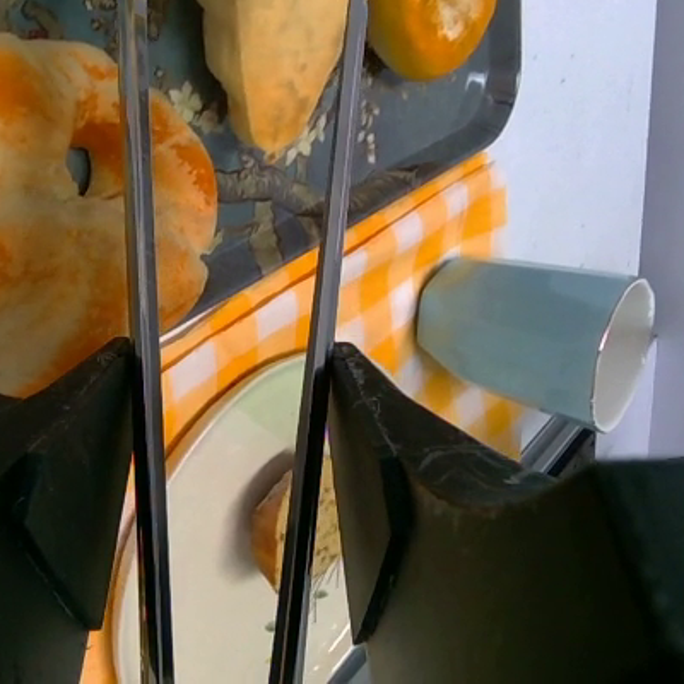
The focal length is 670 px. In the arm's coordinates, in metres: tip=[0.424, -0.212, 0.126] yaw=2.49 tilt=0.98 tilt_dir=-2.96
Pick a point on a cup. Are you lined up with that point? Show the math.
Cup: at (551, 337)
Spot straight below the gripper: (95, 308)
Error right in the image ≈ 0.236 m
Error up in the image ≈ -0.054 m
Image right, in the arm's axes = (cos(yaw), sin(yaw)) = (cos(2.49), sin(2.49)) = (-0.795, 0.606)
Image up, in the arm's axes = (-sin(yaw), cos(yaw)) = (-0.606, -0.795)
Move = error right · image right + error up · image up = 0.236 · (-0.795, 0.606) + (-0.054) · (-0.606, -0.795) = (-0.155, 0.186) m
New position = tip + move = (0.424, -0.212) + (-0.155, 0.186) = (0.269, -0.026) m
Length of the move = √((-0.155)² + 0.186²) = 0.242 m
Lined up (within 0.02 m)? 0.242 ≥ 0.02, so no
